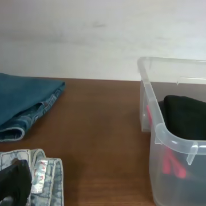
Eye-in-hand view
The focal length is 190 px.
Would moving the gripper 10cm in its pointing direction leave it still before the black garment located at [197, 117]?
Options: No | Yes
Yes
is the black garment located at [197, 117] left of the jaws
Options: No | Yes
No
